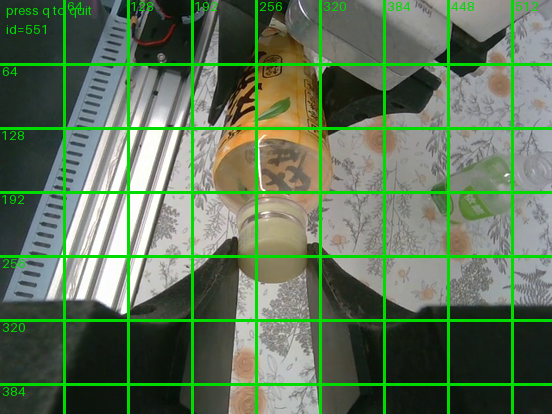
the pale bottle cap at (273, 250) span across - 2.8 cm
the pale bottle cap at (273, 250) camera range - 13.7 cm
